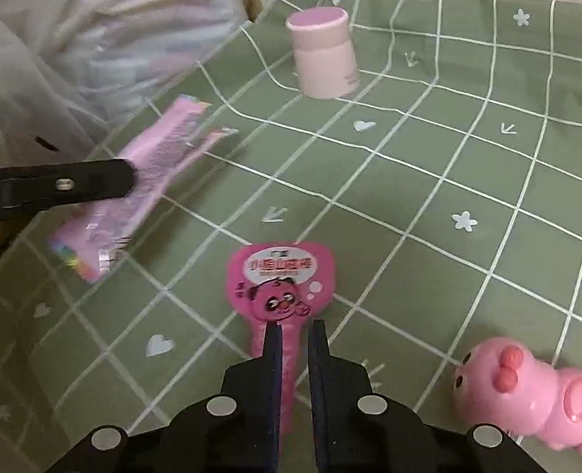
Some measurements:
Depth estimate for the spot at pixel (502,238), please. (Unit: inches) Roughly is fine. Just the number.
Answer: 7
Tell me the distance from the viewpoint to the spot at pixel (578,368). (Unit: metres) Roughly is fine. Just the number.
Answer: 0.12
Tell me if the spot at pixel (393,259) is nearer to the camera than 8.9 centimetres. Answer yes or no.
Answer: No.
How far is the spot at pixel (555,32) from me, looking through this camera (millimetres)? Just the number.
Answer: 183
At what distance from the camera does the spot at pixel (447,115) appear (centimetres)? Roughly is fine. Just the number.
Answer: 24
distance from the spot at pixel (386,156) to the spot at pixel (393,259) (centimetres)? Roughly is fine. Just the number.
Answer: 8
